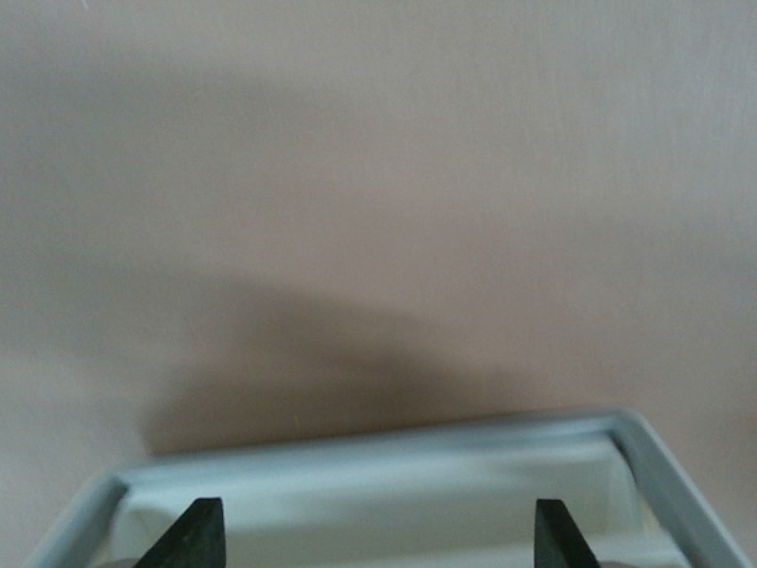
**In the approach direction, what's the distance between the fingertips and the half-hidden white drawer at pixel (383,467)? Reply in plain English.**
Looks like 4 inches.

